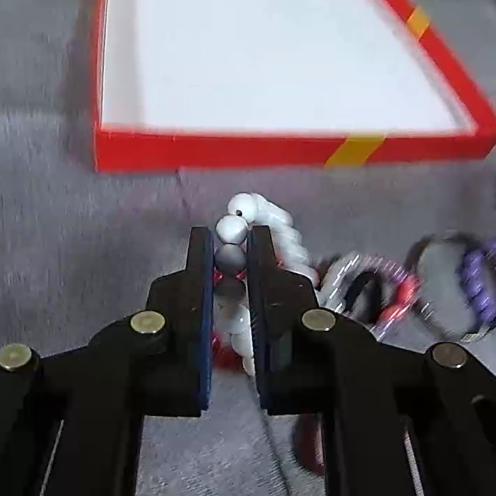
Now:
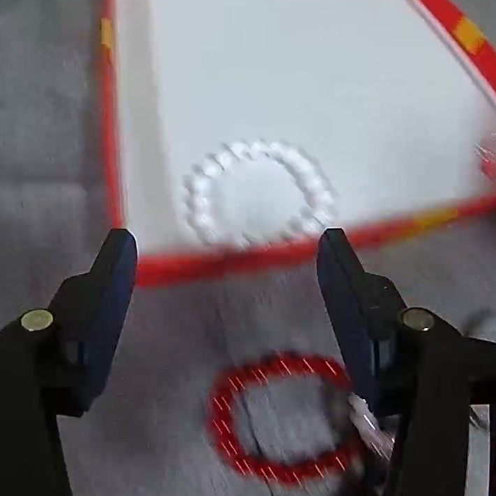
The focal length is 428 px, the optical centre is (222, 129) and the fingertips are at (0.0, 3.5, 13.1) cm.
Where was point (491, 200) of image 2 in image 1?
[426, 140]
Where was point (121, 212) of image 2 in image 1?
[99, 123]
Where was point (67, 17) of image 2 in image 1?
out of view
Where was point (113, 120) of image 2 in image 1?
[101, 53]
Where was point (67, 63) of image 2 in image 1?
[54, 15]
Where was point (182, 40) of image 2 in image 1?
[163, 2]
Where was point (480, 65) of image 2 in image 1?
[425, 46]
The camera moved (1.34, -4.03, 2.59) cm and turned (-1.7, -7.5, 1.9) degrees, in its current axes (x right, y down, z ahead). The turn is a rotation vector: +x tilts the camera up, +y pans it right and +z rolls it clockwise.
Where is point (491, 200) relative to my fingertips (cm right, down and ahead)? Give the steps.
Same point in image 1: (426, 140)
Lens distortion: too large to triangulate
Depth: about 18.0 cm
Right of the camera: about 13.3 cm
Down from the camera: about 3.5 cm
Offset = (right, down, depth) - fingertips = (13.3, 3.5, 18.0) - (0.0, 3.5, 13.1) = (13.3, 0.0, 4.9) cm
Between the fingers? no
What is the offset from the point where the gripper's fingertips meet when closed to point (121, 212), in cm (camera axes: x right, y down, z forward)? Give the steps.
Same point in image 1: (99, 123)
Lens distortion: small
With the camera's turn undone = (99, 123) rotated by (1.7, 7.5, -1.9) degrees = (157, 114)
Parallax in y = 114 - 212 = -98 px
Pixels from centre = 114 - 129 = -15 px
Depth = (focal length * move down - pixels from centre * move ahead) / parallax = (428 * (-4.03) - (-15) * 2.59) / (-98) = (-1724.84 - (-38.85)) / (-98) = -1685.99 / (-98) = 17.2 cm
Right of the camera: about -4.2 cm
Down from the camera: about 3.4 cm
Offset = (right, down, depth) - fingertips = (-4.2, 3.4, 17.2) - (0.0, 3.5, 13.1) = (-4.2, -0.1, 4.1) cm
Between the fingers? no
